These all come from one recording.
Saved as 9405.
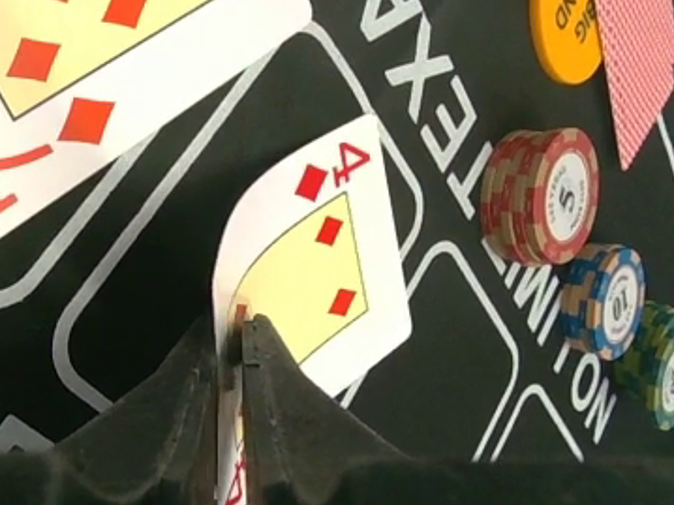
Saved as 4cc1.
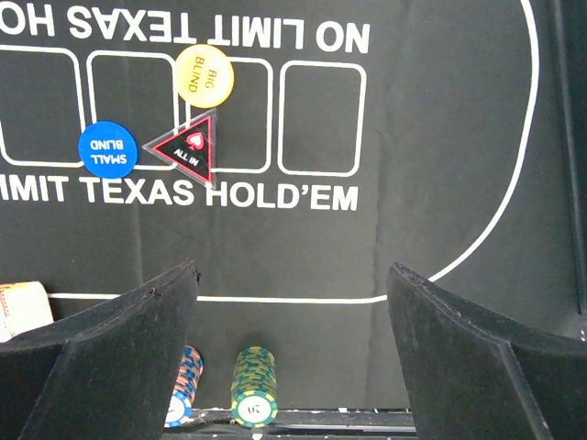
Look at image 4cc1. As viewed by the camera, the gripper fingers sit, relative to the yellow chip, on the right.
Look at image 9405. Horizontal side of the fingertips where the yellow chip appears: right
